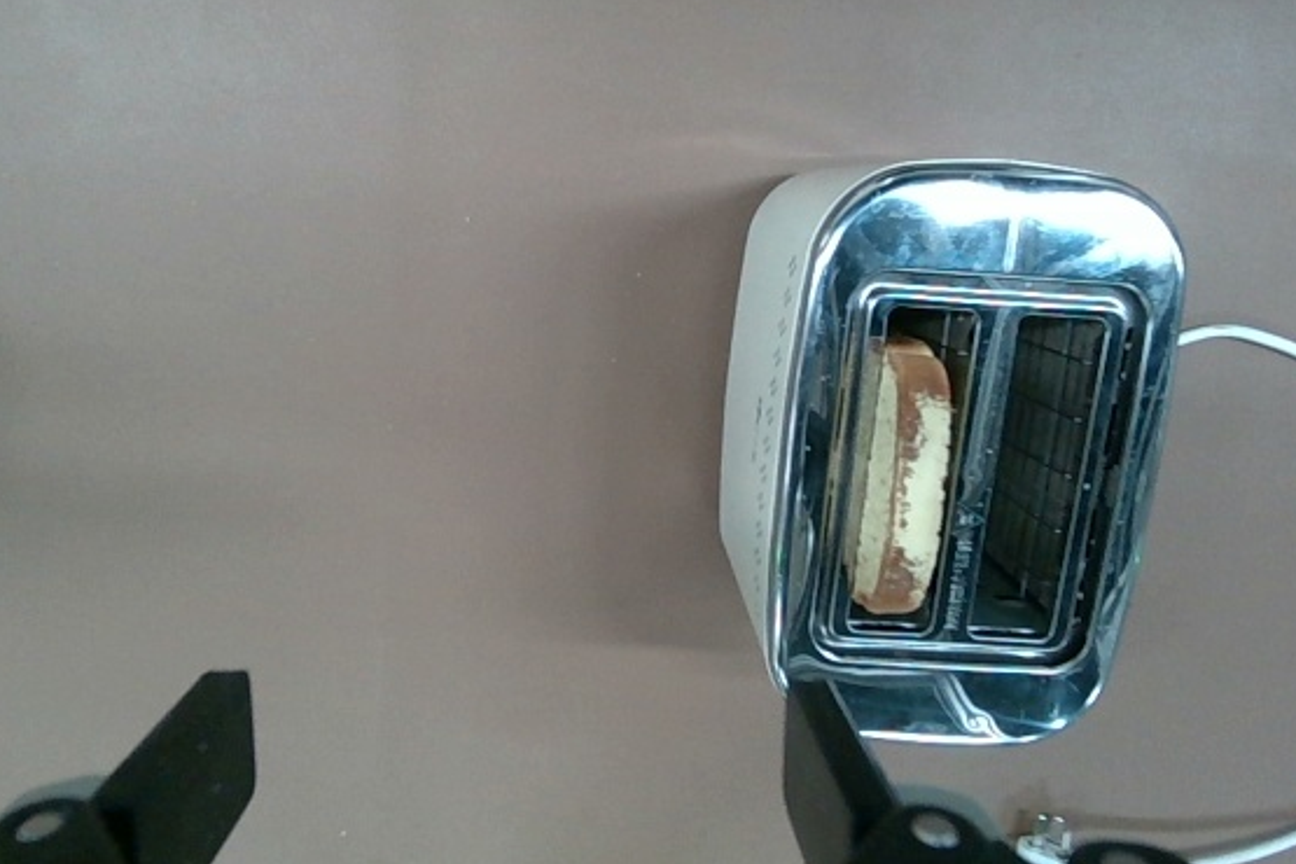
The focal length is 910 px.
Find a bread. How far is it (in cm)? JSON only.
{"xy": [895, 533], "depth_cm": 32.3}
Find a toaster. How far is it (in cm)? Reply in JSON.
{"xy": [1030, 276], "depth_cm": 34.9}
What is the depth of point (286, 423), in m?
0.55
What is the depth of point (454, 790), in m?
0.59
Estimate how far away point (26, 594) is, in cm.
56.7
